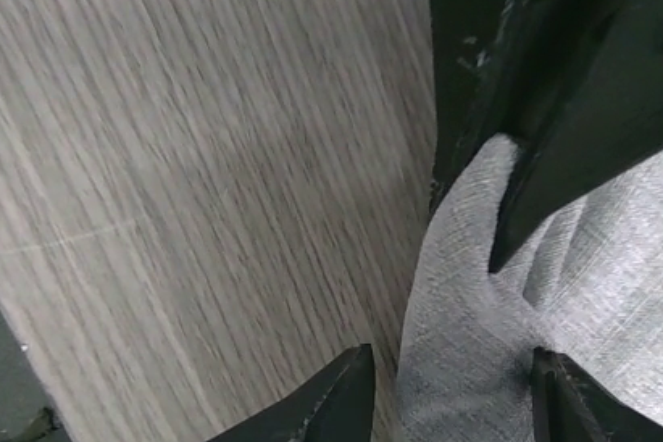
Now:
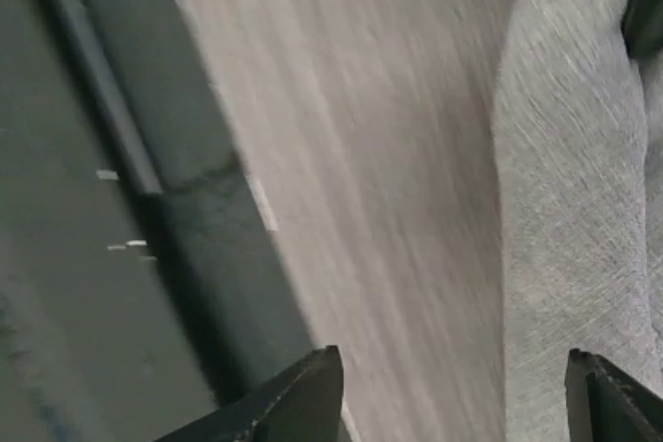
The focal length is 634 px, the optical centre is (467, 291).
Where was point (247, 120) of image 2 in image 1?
[74, 383]
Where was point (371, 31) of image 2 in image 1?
[243, 261]
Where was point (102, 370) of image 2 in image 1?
out of view
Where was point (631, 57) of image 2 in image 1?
moved
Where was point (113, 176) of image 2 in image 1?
out of view
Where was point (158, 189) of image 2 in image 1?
out of view
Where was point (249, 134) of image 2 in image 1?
[78, 401]
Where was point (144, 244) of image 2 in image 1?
out of view
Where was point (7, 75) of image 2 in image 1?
out of view
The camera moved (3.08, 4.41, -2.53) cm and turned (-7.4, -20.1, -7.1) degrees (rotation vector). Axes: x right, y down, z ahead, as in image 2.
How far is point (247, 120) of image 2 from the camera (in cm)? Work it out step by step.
In image 1: (74, 383)
Lens distortion: small
Corrected for the turn = (74, 383) rotated by (7.4, 20.1, 7.1) degrees = (335, 264)
Shift in y = 264 - 120 = 144 px
Pixels from centre = 264 - 291 = -27 px
Depth = (focal length * move down - pixels from centre * move ahead) / shift = (634 * 4.41 - (-27) * (-2.53)) / 144 = (2795.94 - 68.31) / 144 = 2727.63 / 144 = 18.9 cm
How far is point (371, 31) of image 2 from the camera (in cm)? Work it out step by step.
In image 1: (243, 261)
Lens distortion: small
Corrected for the turn = (243, 261) rotated by (7.4, 20.1, 7.1) degrees = (482, 168)
Shift in y = 168 - 31 = 137 px
Pixels from centre = 168 - 291 = -123 px
Depth = (focal length * move down - pixels from centre * move ahead) / shift = (634 * 4.41 - (-123) * (-2.53)) / 137 = (2795.94 - 311.19) / 137 = 2484.75 / 137 = 18.1 cm
